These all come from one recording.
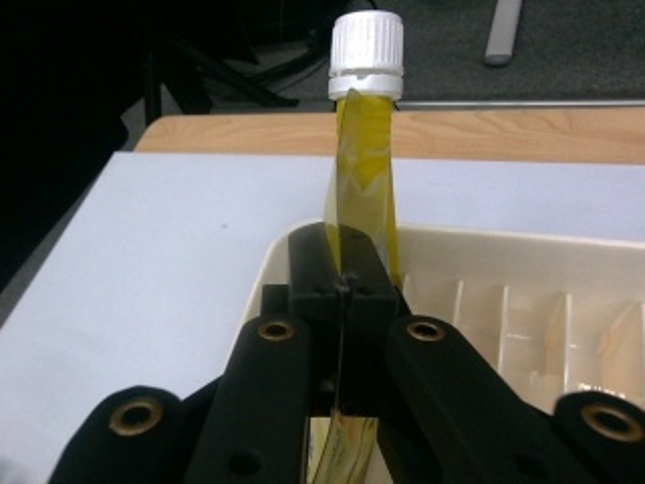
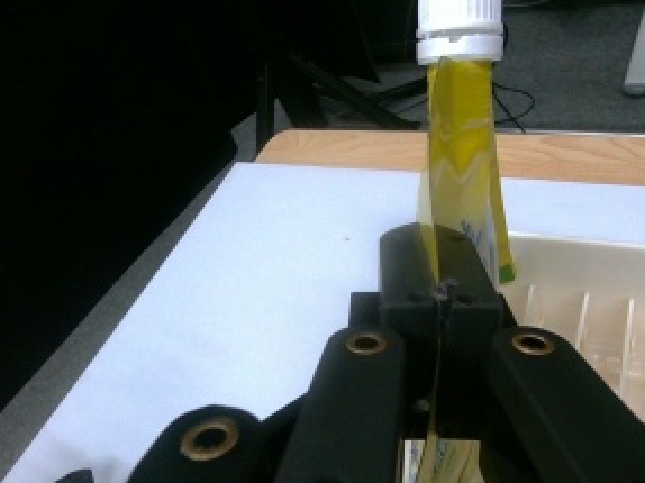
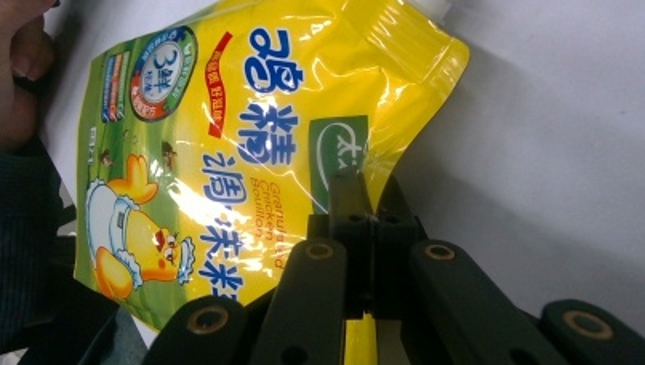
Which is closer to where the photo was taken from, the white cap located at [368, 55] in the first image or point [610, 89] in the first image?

The white cap located at [368, 55] in the first image

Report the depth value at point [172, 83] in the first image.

138.7 cm

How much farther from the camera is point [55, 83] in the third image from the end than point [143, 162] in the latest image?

98.5 cm

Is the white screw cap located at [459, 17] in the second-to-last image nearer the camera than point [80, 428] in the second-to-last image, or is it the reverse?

The white screw cap located at [459, 17] in the second-to-last image

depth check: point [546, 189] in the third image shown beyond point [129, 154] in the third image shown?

No

